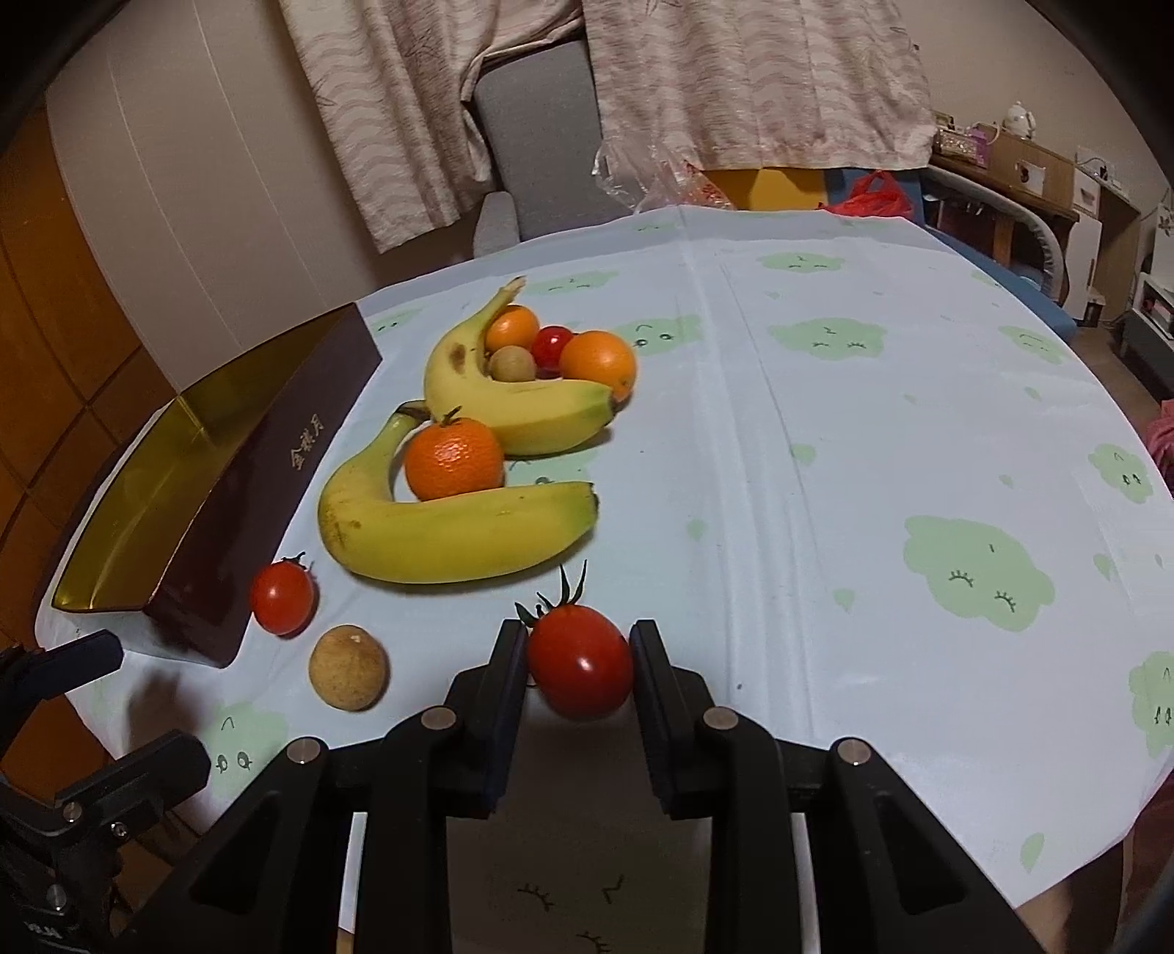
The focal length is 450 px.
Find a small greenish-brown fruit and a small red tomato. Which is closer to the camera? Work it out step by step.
Small greenish-brown fruit: at (511, 362), depth: about 21.8 cm
Small red tomato: at (283, 588), depth: about 15.2 cm
Depths: 15.2 < 21.8
Answer: small red tomato
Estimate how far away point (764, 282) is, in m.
0.263
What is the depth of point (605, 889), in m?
0.085
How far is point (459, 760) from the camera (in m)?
0.069
